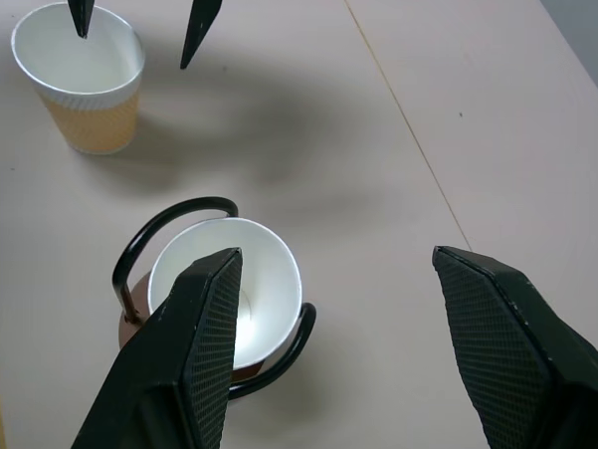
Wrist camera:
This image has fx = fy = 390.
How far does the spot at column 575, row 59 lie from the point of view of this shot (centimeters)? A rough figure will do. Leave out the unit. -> 63
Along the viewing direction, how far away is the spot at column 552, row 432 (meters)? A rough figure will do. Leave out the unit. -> 0.06
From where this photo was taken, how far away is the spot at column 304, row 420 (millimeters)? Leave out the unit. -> 281
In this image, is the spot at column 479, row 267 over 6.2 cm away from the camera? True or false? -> true
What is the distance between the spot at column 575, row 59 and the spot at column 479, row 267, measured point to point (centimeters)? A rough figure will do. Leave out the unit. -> 74
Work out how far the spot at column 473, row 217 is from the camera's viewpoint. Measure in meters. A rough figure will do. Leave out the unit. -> 0.42
